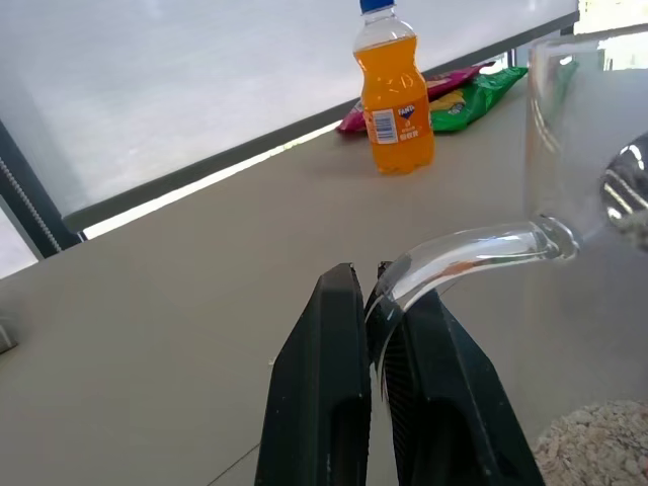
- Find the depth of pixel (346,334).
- 68 mm
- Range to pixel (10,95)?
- 542 mm
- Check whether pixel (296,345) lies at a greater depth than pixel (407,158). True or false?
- false
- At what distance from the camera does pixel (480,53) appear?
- 1093 mm
